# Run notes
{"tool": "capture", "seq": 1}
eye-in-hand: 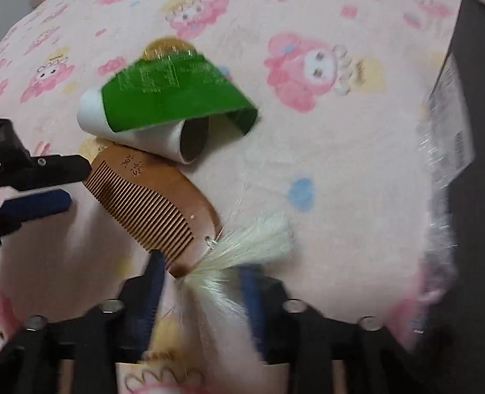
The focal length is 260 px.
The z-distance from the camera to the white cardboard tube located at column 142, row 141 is 6.1 inches.
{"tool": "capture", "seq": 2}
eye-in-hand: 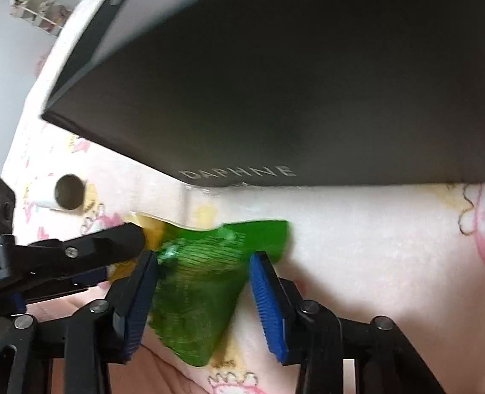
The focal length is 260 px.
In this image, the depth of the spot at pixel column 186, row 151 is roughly 4.9 inches.
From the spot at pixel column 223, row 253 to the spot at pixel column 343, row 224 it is 2.4 inches.
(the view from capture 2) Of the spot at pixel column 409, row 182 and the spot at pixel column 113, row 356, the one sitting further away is the spot at pixel column 409, row 182.
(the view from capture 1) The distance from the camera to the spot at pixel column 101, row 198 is 6.3 inches.
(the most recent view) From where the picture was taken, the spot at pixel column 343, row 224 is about 4.9 inches away.
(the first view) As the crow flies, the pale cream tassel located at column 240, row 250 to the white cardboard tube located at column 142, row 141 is 3.6 inches.
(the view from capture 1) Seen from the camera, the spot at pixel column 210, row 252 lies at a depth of 5.3 inches.
